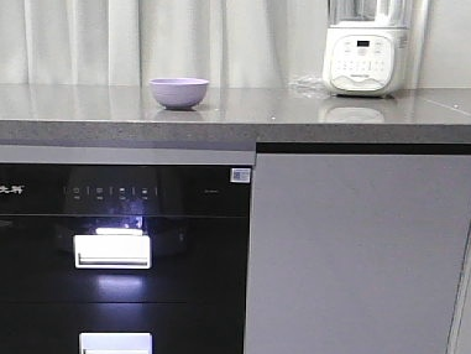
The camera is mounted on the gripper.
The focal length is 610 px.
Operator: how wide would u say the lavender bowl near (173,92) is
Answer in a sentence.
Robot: It measures about 0.2 ft.
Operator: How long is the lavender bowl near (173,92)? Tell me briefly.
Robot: 0.4 ft.
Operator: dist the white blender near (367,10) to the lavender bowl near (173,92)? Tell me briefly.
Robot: About 2.1 ft.
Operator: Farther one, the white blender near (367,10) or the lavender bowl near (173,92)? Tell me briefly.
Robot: the white blender
